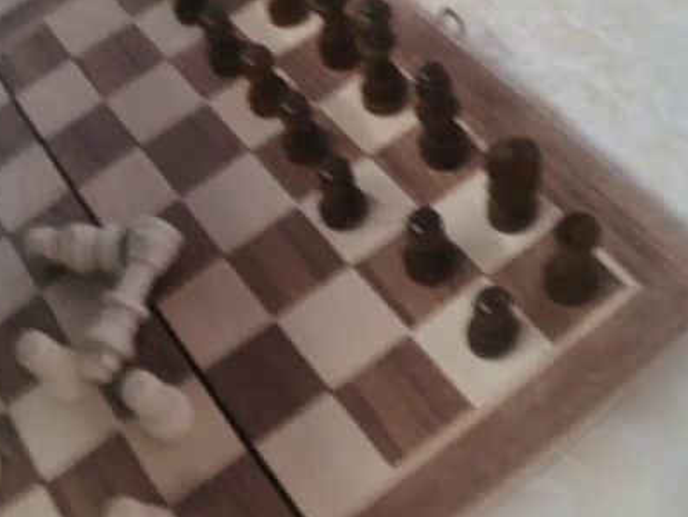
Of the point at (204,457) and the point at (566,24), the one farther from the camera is the point at (566,24).
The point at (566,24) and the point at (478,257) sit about 0.13 metres from each other.
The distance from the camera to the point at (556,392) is 0.25 metres.
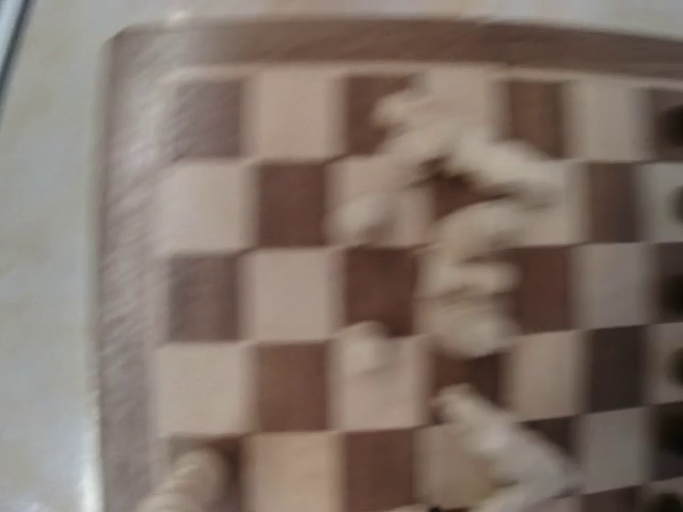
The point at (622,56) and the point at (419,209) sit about 0.11 metres from each other.
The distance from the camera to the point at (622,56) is 0.19 metres.
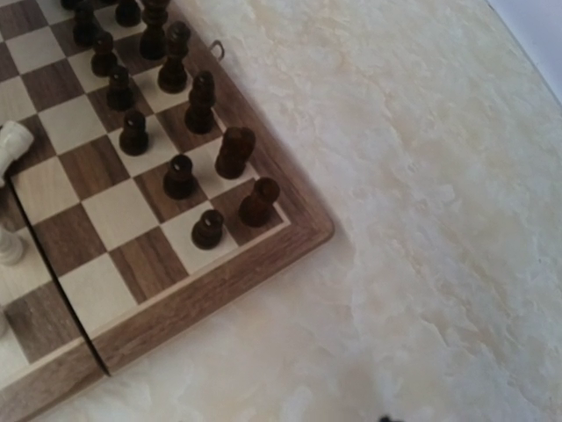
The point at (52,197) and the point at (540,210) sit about 0.36 metres from each other.
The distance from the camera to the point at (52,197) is 0.22 metres.
